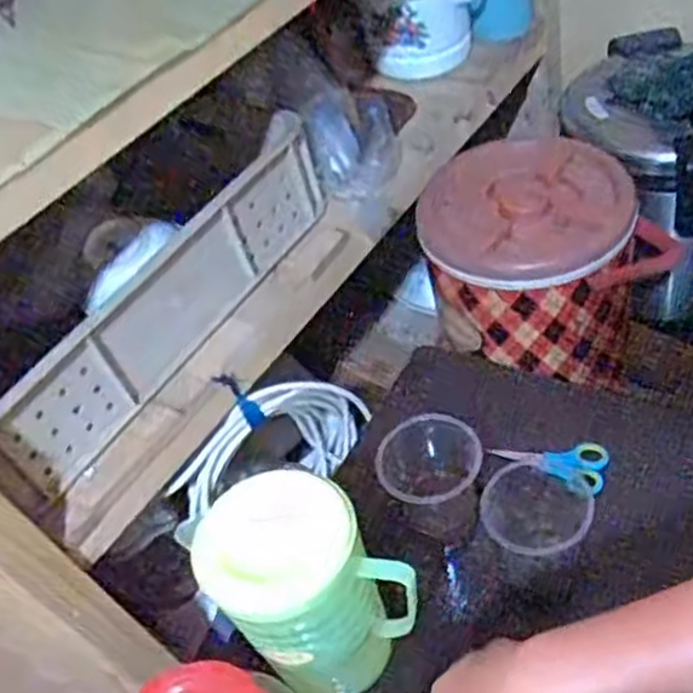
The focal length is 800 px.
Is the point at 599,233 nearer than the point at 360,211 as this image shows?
Yes

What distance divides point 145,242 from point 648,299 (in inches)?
24.23

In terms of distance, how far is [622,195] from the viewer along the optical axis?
3.158ft

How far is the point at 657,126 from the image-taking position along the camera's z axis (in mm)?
1129

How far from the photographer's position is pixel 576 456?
76.7 centimetres

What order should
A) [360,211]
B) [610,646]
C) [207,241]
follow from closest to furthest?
1. [610,646]
2. [207,241]
3. [360,211]

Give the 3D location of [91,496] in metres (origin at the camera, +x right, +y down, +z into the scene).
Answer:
(-0.270, 0.166, 0.924)

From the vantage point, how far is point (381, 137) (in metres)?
1.245

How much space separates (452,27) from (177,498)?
0.890 meters

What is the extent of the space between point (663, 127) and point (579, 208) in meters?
0.285

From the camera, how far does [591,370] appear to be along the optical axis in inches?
40.27

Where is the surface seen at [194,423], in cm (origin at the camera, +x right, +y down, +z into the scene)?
(-17.4, 9.5, 100.1)

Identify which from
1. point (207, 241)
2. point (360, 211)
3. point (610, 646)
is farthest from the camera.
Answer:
point (360, 211)

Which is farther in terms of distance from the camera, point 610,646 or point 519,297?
point 519,297

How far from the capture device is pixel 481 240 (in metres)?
0.969

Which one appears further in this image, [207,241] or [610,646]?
[207,241]

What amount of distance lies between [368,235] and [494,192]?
0.228 metres

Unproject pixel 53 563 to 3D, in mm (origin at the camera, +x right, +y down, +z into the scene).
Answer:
(-290, 225, 864)

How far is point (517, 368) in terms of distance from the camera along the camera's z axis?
1.019 metres

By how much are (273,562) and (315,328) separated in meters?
1.042

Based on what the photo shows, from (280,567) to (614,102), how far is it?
0.971 m

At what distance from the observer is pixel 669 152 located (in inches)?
44.17

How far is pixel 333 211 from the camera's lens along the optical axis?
3.816 ft
